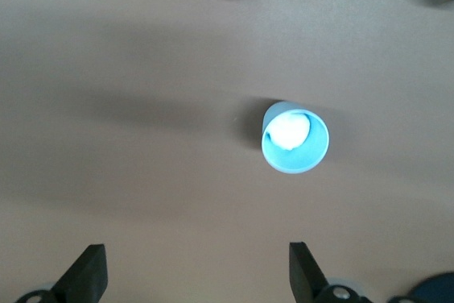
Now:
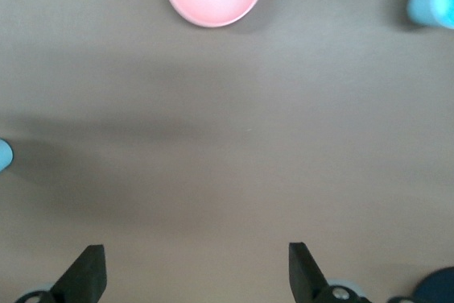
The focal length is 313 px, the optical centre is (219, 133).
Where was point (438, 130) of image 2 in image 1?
out of view
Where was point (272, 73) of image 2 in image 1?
[266, 52]
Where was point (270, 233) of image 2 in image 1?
[255, 234]
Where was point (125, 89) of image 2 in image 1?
[86, 64]
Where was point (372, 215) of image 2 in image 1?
[370, 217]
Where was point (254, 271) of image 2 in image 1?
[237, 274]
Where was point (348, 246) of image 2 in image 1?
[342, 249]
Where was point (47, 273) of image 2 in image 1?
[3, 273]
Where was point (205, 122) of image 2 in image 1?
[184, 108]
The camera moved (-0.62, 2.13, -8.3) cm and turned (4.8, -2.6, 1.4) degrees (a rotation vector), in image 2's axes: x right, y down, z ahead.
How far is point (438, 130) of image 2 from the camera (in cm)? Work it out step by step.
In image 1: out of view, so can't triangulate
Estimated depth ≈ 48.9 cm
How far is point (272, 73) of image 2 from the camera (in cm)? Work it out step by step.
In image 1: (266, 52)
Lens distortion: small
With the camera's turn undone = (266, 52) rotated by (-4.8, 2.6, -1.4) degrees = (278, 78)
Disparity in x = 278 - 272 = 6 px, too small to triangulate
Estimated depth ≈ 48.8 cm
